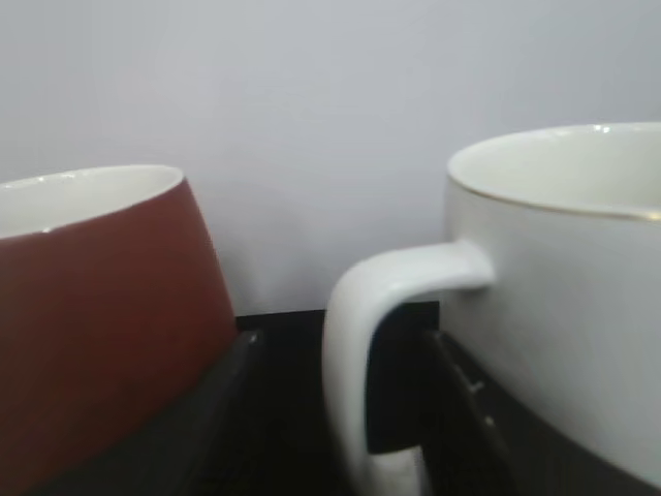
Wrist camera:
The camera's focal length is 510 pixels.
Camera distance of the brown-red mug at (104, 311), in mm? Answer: The depth is 125 millimetres.
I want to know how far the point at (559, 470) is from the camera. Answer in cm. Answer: That's 6.6 centimetres.
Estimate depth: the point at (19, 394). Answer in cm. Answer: I'd say 11.6 centimetres.
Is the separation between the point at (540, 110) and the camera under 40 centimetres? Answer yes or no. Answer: yes
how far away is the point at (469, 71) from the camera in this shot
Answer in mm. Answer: The camera is 218 millimetres from the point at (469, 71).
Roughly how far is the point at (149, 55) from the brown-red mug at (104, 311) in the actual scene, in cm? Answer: ~13.5 centimetres
